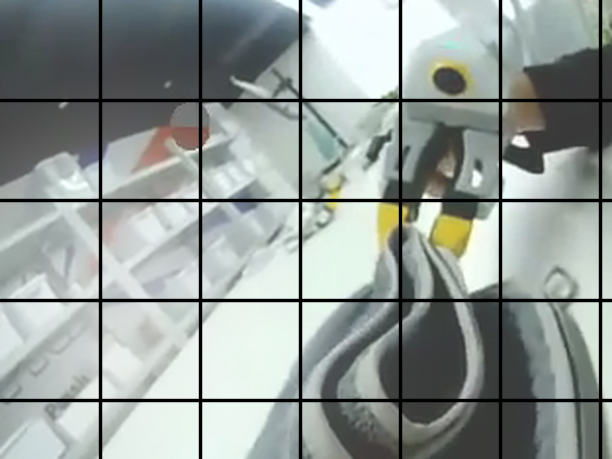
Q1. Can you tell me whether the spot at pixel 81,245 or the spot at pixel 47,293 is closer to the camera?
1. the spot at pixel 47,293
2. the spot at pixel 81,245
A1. 1

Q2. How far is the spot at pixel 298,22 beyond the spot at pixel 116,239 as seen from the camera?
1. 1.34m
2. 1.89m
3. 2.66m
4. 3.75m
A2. 3

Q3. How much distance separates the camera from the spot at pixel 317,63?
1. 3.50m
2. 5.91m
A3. 2

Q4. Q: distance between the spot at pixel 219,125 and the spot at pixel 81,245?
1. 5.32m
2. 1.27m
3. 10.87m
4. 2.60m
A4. 4

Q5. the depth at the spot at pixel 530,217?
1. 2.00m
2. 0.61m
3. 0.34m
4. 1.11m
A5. 3

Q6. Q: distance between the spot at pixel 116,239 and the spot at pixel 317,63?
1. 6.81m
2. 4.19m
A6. 2

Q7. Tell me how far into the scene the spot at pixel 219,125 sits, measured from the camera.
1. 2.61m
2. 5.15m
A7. 2

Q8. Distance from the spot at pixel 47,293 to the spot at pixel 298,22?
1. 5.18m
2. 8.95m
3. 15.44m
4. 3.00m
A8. 1

